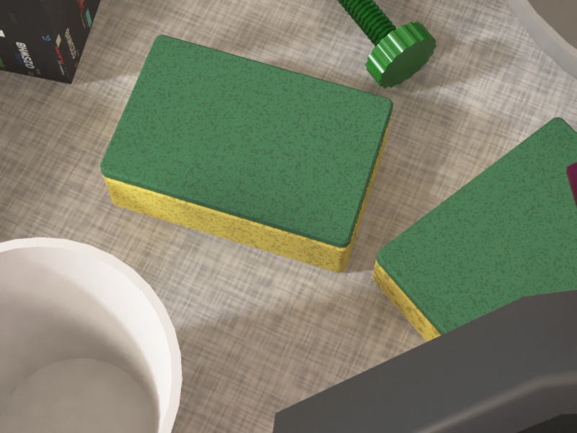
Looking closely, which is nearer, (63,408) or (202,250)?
(63,408)

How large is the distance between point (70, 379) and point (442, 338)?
221mm

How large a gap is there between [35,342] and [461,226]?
0.158 meters

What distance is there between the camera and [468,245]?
1.260 ft

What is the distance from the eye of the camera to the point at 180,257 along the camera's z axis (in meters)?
0.409

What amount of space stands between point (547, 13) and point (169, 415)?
24.1cm

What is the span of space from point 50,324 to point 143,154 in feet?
0.233

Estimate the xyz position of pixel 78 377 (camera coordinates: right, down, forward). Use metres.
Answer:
(-0.076, 0.059, 0.386)

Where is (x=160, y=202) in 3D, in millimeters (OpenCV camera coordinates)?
(-48, -5, 397)

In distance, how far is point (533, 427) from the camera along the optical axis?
192 mm

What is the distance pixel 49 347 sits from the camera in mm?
378

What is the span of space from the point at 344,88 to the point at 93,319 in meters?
0.128

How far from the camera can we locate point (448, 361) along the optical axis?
0.623ft

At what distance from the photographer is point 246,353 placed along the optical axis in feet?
1.294

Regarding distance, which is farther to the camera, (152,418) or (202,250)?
(202,250)

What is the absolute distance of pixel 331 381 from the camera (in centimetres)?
39.1

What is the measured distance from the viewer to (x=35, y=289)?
344 millimetres

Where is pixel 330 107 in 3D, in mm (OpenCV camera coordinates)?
(16, -41, 398)

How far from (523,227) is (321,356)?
88 mm

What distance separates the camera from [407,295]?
381 millimetres
